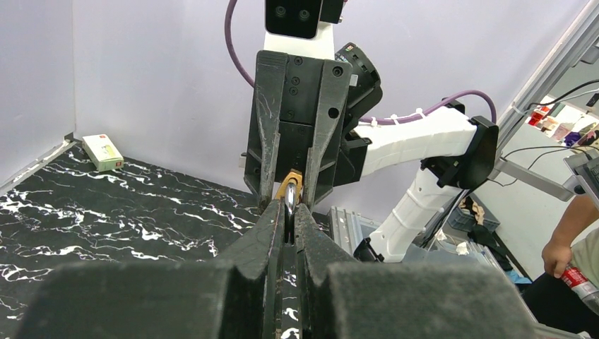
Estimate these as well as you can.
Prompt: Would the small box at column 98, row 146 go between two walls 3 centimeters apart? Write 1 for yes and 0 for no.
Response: 0

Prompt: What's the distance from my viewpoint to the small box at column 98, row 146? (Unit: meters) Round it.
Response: Around 0.75 meters

